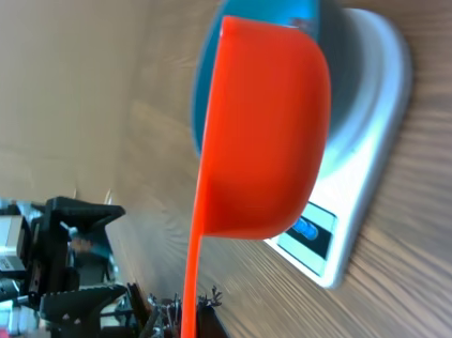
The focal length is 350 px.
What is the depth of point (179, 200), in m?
0.626
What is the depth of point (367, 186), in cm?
25.7
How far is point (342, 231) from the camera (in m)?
0.267
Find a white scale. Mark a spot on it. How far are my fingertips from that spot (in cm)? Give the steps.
Where the fingertips would meet: at (192, 318), depth ≈ 9.5 cm
White scale: at (314, 245), depth ≈ 29.3 cm
Ahead = object depth - fingertip depth = 29.3 - 9.5 = 19.8 cm
Right of the fingertips ≈ 10.2 cm
Down from the fingertips ≈ 1.1 cm
Total distance = sqrt(ahead^2 + right^2 + down^2) = sqrt(19.8^2 + 10.2^2 + 1.1^2) = 22.3 cm
